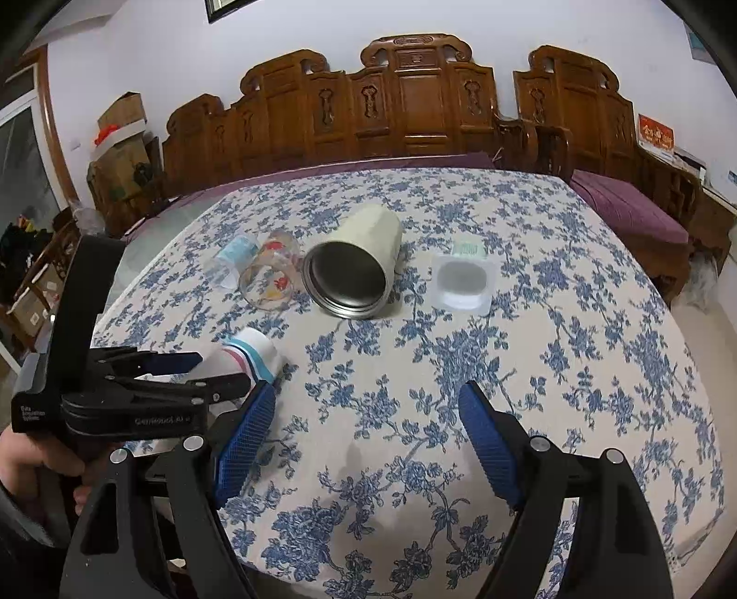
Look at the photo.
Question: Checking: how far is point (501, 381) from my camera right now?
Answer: 22.0 centimetres

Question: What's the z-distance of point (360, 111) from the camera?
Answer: 116.9 centimetres

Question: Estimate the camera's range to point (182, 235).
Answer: 61.5 centimetres

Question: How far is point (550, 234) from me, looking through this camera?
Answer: 38.3 centimetres

